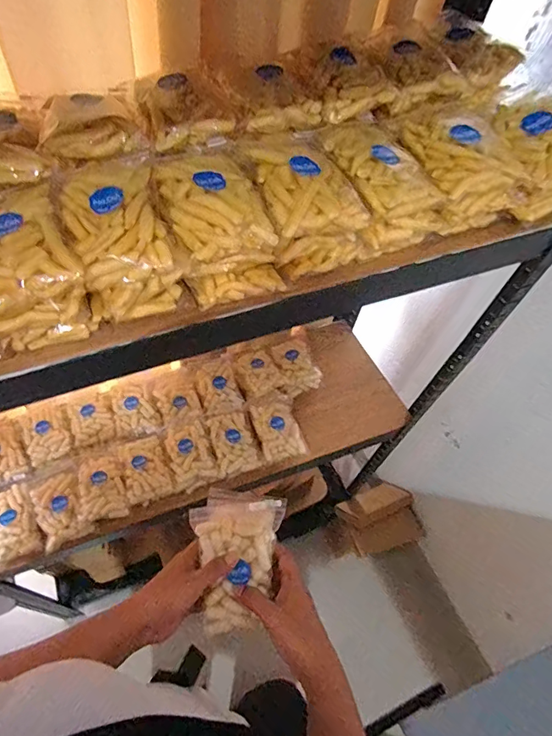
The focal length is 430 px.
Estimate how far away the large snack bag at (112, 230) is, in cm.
37.6
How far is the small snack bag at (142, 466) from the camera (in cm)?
78.5
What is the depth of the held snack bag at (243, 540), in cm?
49.9
